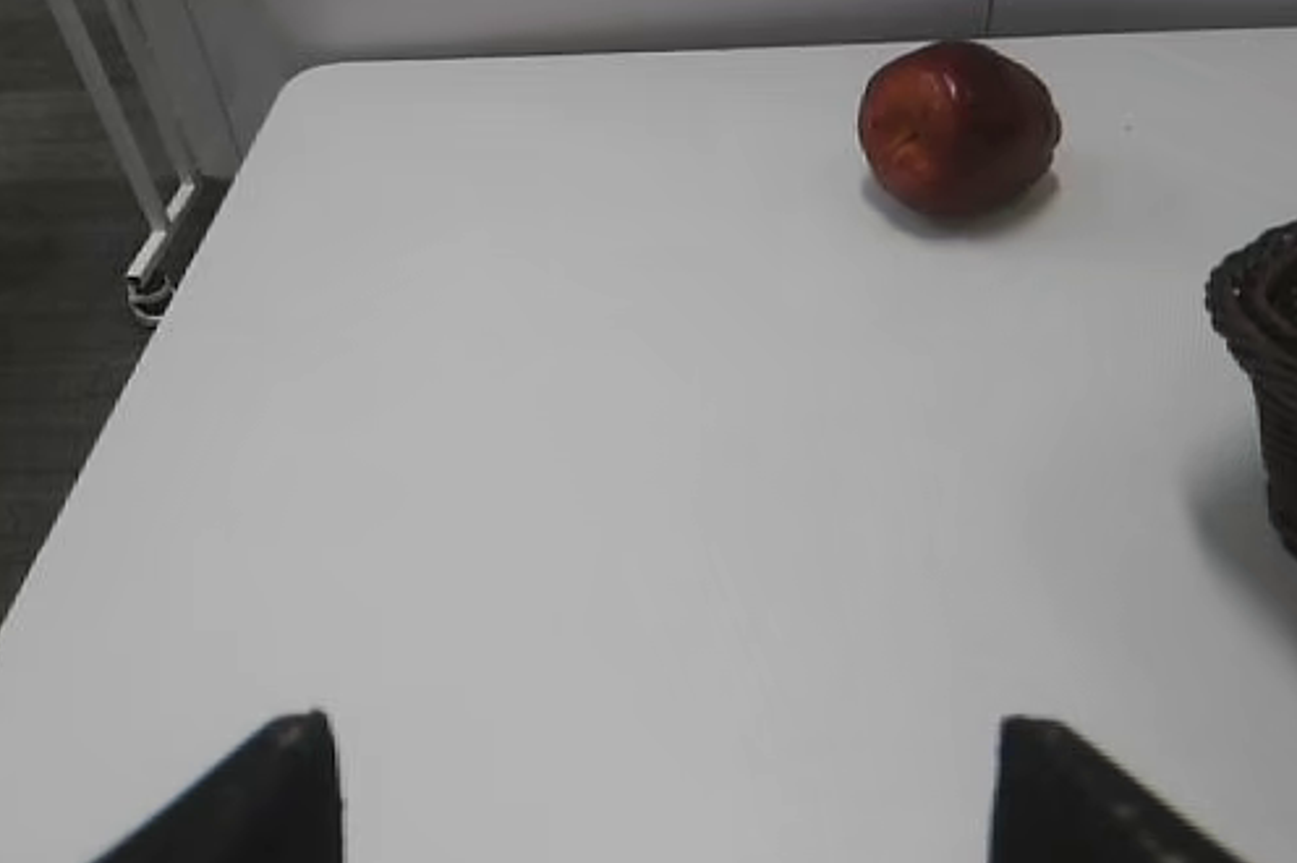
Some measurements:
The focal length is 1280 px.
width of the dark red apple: 3.1 in.
